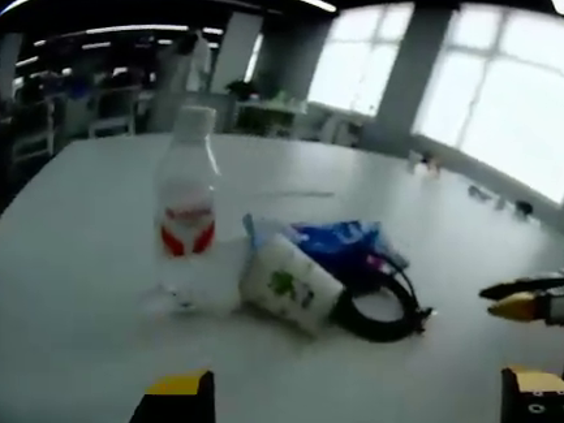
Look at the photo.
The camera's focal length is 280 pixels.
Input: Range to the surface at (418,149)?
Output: 2.63 meters
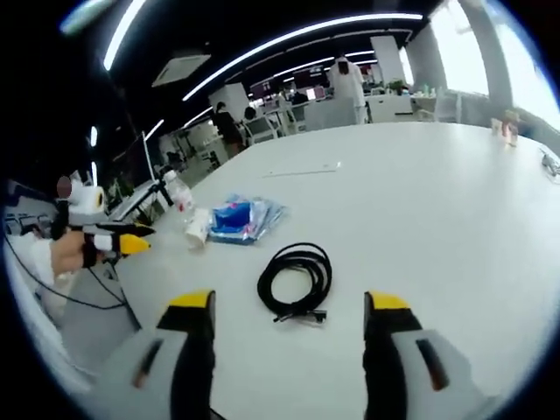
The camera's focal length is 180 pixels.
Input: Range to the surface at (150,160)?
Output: 0.61 meters
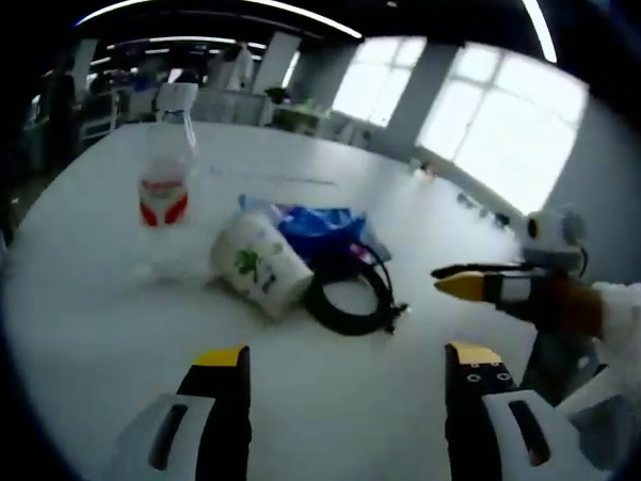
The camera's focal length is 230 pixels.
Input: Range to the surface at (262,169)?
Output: 0.50 meters
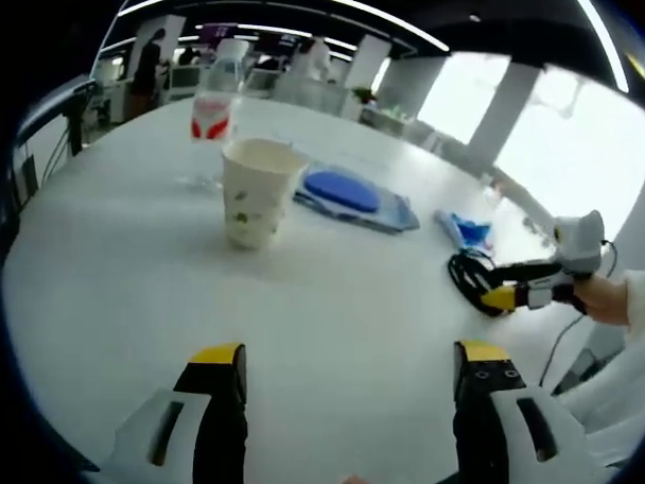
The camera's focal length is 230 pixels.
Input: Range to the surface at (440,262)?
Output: 0.27 meters
